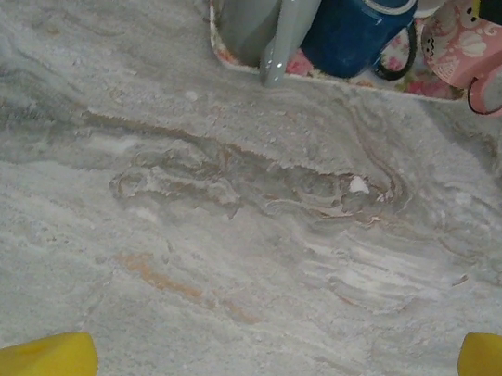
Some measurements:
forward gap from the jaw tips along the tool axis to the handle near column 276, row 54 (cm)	26.0
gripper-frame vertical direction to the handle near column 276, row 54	up
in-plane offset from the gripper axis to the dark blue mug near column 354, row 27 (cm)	right 6.8, up 8.6
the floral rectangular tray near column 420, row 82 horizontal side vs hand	right
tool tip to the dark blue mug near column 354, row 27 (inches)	12.1
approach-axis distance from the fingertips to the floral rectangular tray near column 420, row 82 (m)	0.374
